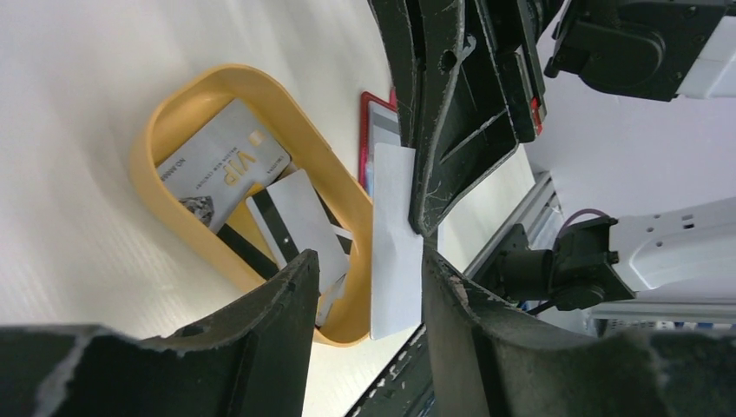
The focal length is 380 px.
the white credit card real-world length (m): 0.09
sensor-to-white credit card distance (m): 0.17
